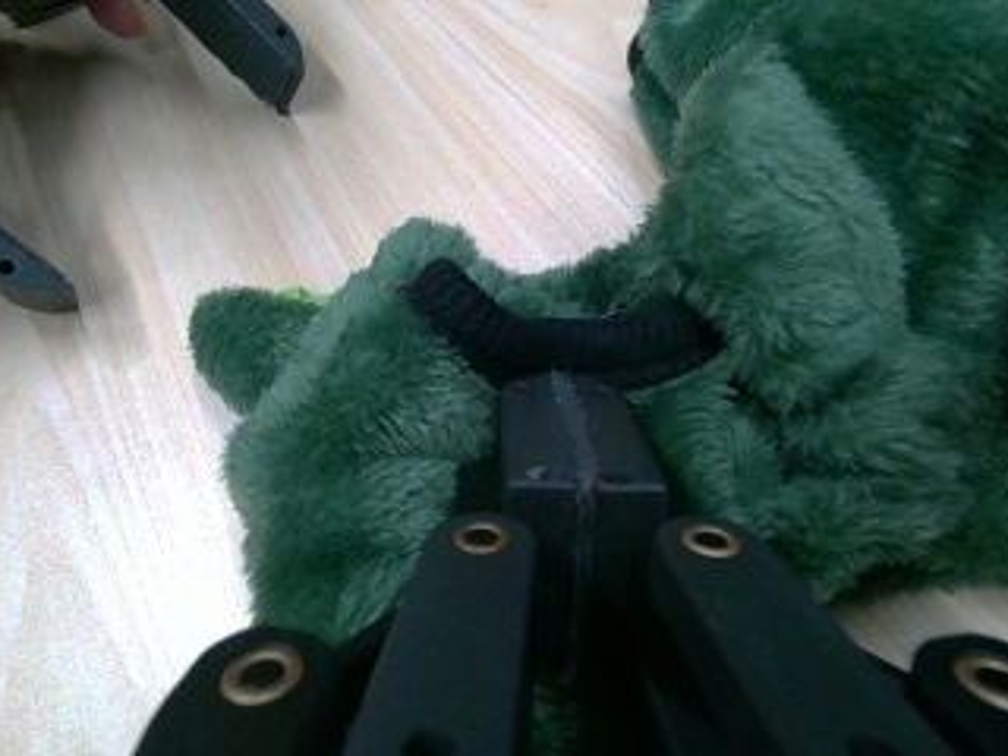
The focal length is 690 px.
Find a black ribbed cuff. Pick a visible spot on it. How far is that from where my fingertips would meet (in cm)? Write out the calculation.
Where the fingertips would meet: at (541, 417), depth ~ 11.2 cm
Black ribbed cuff: at (562, 335), depth ~ 9.7 cm
Forward = object depth - fingertip depth = 9.7 - 11.2 = -1.5 cm
Right of the fingertips ~ 0.2 cm
Down from the fingertips ~ -1.2 cm
Distance = sqrt(forward**2 + right**2 + down**2) = sqrt((-1.5)**2 + 0.2**2 + (-1.2)**2) = 1.9 cm
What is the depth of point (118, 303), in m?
0.161
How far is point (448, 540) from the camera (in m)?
0.070
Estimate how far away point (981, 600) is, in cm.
10.7
